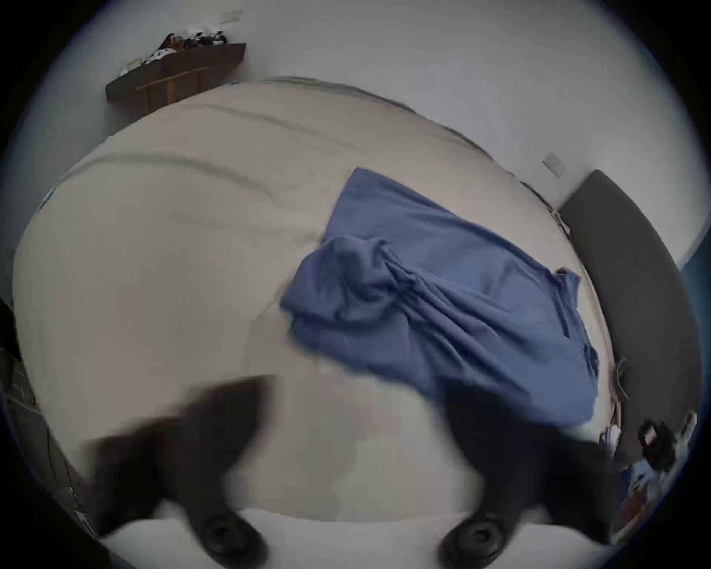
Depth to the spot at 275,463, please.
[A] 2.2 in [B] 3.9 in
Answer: B
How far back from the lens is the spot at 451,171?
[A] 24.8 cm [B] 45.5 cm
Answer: B
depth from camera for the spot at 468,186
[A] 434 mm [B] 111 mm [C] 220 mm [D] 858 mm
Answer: A
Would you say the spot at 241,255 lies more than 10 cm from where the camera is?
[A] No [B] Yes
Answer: B
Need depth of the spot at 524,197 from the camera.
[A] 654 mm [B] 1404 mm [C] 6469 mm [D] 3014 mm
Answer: A
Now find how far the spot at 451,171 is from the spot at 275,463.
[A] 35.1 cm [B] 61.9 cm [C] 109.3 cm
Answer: B
